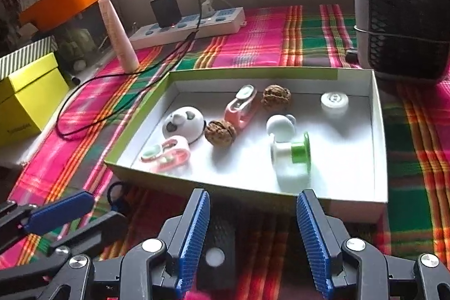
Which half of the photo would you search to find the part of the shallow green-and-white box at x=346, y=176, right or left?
right
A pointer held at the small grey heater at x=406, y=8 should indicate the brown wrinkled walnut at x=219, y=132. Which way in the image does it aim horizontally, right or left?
left
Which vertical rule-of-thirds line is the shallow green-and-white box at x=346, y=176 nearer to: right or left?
right
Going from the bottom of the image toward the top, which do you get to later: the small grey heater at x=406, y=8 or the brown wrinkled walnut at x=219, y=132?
the small grey heater
